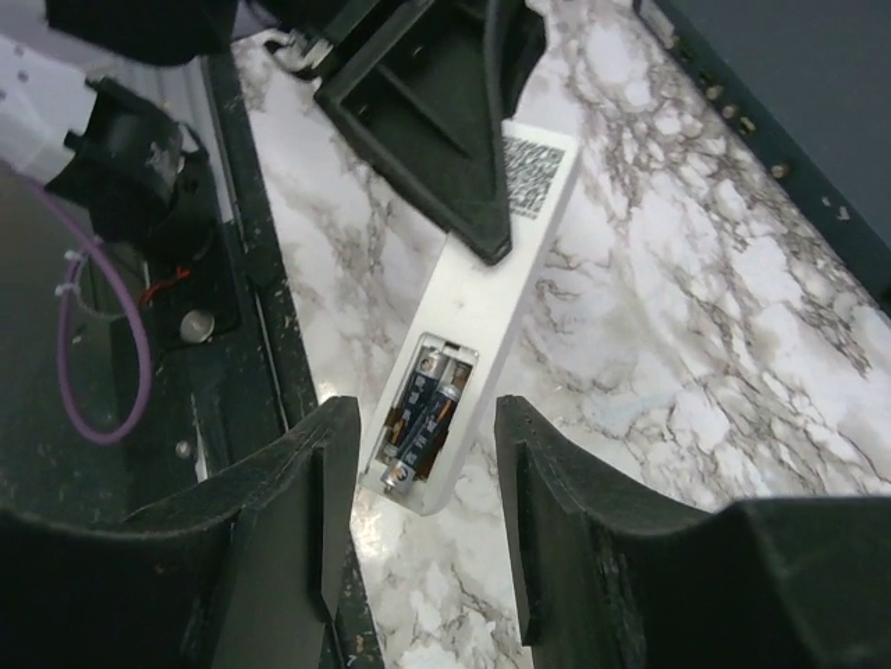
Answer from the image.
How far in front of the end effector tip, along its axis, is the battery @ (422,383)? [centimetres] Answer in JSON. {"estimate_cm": 3.5}
